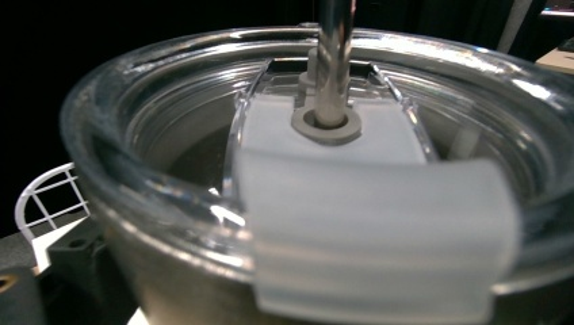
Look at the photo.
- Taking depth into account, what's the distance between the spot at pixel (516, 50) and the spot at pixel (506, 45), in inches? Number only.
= 2.3
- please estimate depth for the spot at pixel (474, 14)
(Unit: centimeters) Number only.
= 154.2
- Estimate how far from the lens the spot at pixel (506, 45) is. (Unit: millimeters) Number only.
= 1519
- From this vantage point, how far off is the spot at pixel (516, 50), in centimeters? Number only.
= 148.3
